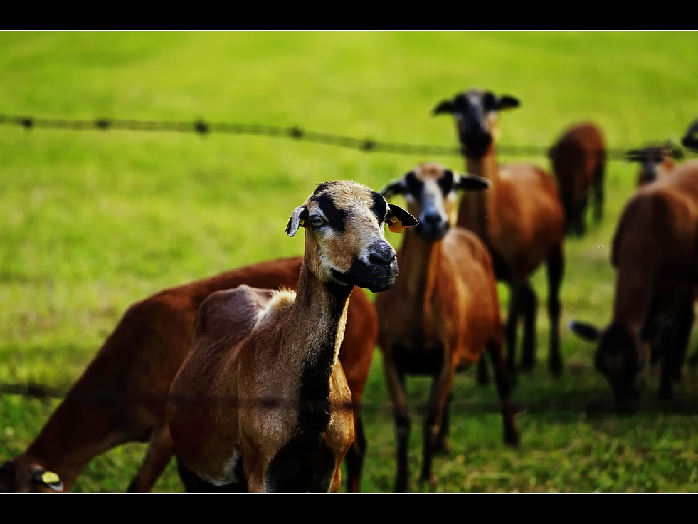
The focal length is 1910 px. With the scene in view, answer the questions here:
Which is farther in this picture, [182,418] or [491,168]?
[491,168]

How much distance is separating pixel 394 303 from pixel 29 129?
2710 centimetres

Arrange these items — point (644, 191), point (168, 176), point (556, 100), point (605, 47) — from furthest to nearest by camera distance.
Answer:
point (605, 47), point (556, 100), point (168, 176), point (644, 191)

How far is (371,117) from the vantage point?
148 ft

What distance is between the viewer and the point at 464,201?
20750mm

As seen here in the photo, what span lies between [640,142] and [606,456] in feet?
92.2

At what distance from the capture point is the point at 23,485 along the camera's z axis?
12.2m

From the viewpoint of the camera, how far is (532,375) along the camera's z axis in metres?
21.2

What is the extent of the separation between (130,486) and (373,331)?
199cm

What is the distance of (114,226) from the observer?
30.7 meters

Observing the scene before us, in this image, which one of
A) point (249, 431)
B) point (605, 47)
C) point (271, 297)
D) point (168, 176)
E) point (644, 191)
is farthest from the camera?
point (605, 47)

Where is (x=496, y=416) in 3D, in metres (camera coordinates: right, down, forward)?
(1.43, 1.48, 18.39)

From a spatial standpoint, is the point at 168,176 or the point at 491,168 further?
the point at 168,176

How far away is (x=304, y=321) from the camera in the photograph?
30.8 ft

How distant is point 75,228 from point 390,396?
51.8 feet

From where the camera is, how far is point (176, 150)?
130 feet

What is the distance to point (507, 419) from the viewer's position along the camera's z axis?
667 inches

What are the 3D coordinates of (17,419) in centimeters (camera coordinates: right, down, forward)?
(-299, 142, 1719)

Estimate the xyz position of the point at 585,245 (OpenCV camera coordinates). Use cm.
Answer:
(404, -29, 3256)

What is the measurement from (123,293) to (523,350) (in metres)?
6.04

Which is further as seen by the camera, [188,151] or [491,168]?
[188,151]

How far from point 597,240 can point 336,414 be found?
24249 millimetres

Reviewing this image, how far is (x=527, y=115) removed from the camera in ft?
155
